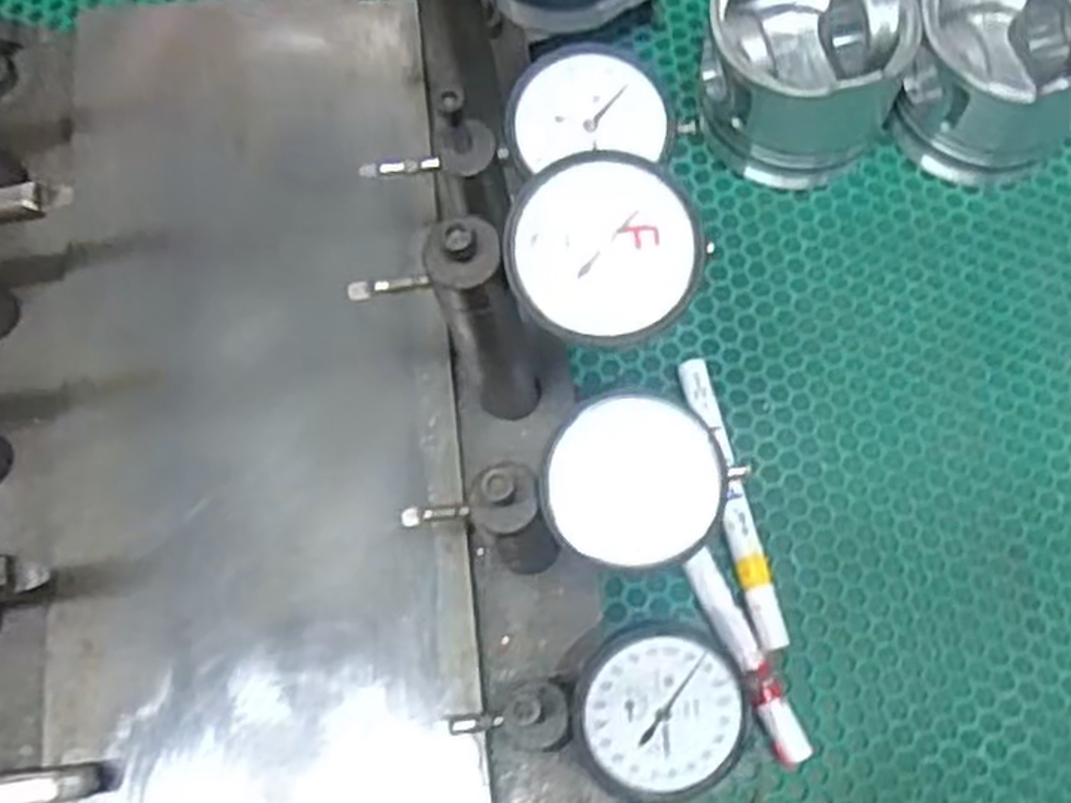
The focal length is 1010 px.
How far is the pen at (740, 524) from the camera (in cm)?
49.8
